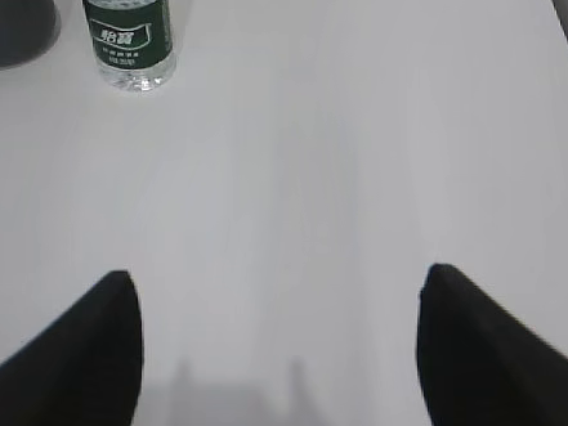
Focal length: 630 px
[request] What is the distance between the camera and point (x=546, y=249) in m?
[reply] It's 0.380 m away.
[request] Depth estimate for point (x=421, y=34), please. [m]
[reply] It's roughly 0.465 m from the lens.
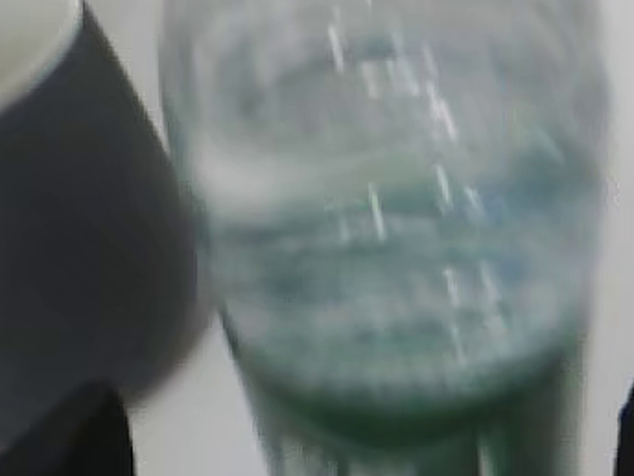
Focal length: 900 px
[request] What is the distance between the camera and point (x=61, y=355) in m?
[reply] It's 0.273 m away.
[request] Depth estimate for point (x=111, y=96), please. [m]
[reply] It's roughly 0.251 m from the lens.
